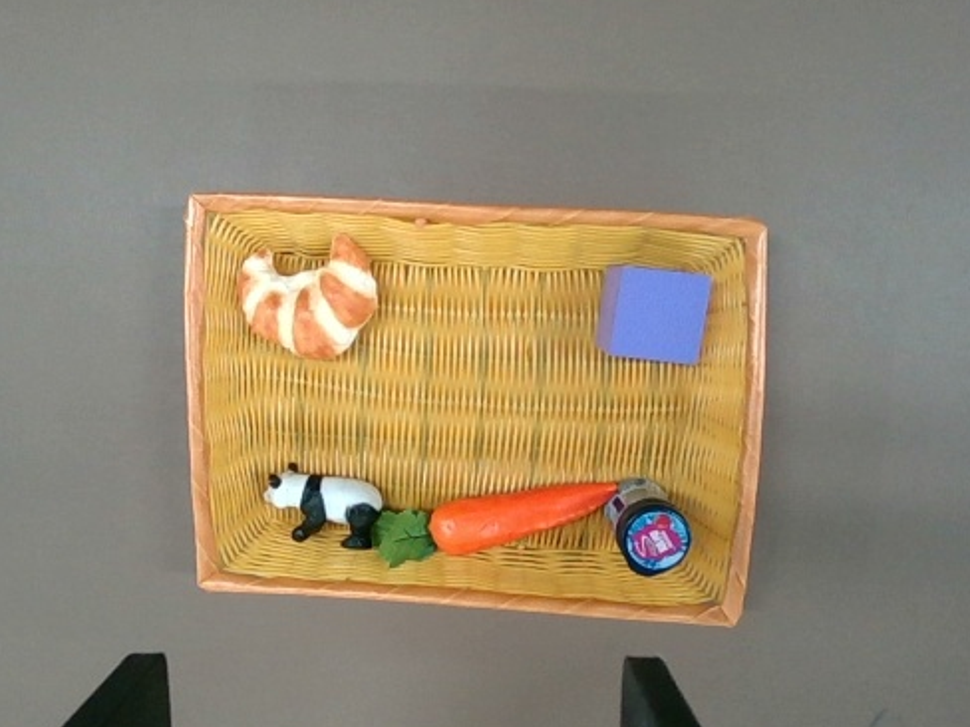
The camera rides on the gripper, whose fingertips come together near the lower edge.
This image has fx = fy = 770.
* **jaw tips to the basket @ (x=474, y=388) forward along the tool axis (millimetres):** 430
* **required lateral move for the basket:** right
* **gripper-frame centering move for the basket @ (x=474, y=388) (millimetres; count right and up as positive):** 33, 43
